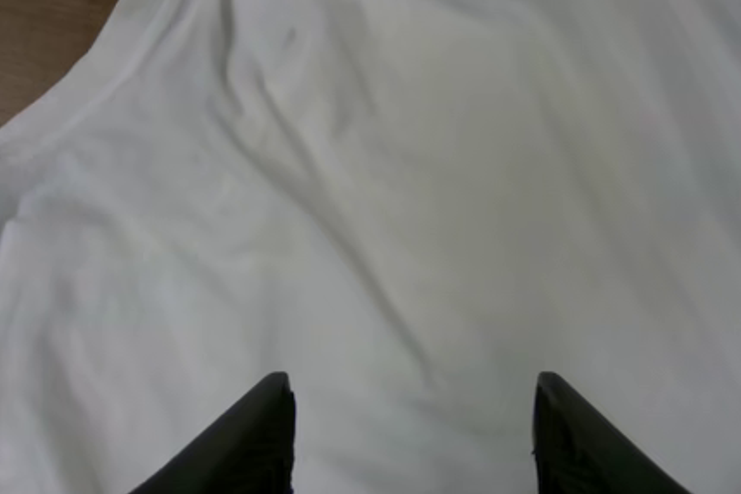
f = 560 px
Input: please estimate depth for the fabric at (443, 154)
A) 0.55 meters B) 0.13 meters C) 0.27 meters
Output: C
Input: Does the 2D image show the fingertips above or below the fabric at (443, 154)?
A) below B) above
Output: A
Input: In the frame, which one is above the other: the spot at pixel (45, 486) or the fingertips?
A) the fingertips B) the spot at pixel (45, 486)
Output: A
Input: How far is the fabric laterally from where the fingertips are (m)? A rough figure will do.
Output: Right by 0.01 meters
